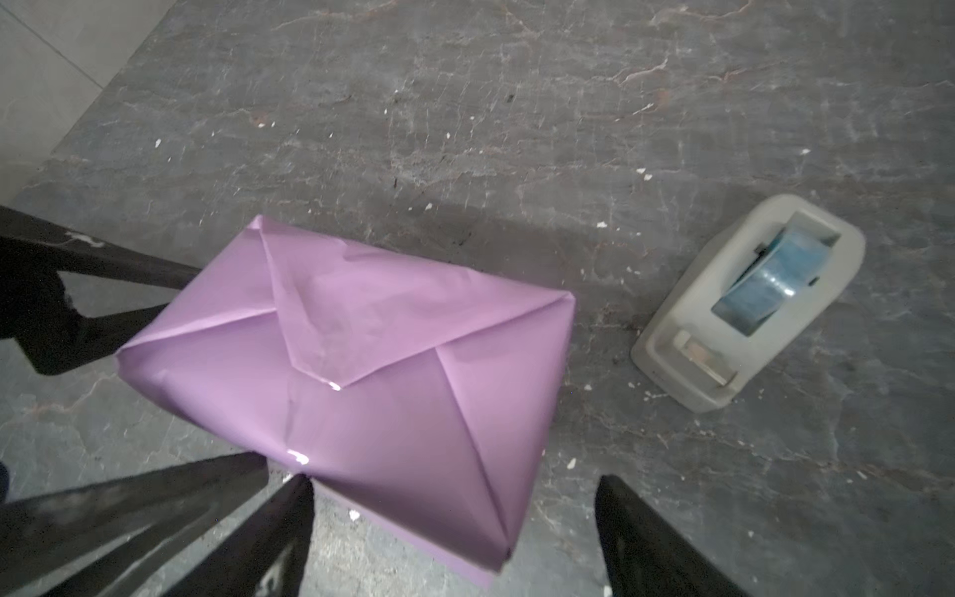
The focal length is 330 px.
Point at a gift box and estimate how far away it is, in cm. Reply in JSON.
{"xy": [376, 365], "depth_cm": 10.0}
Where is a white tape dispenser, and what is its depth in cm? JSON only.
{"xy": [737, 307], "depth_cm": 18.0}
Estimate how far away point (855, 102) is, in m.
0.25
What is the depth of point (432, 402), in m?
0.10
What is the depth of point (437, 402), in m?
0.10
